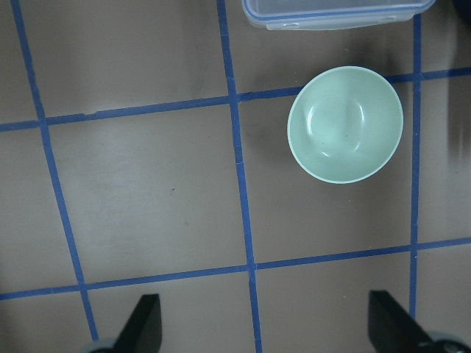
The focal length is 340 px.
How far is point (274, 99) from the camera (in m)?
0.439
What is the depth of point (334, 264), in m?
0.495
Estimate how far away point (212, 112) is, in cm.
43.9
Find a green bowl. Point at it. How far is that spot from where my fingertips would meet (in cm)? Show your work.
Where the fingertips would meet: pixel (262, 299), depth ≈ 16.0 cm
Green bowl: pixel (345, 123), depth ≈ 44.4 cm
Forward = object depth − fingertip depth = 44.4 − 16.0 = 28.4 cm
Right of the fingertips ≈ 12.9 cm
Down from the fingertips ≈ -12.6 cm
Total distance = √(forward² + right² + down²) = √(28.4² + 12.9² + (-12.6)²) = 33.6 cm
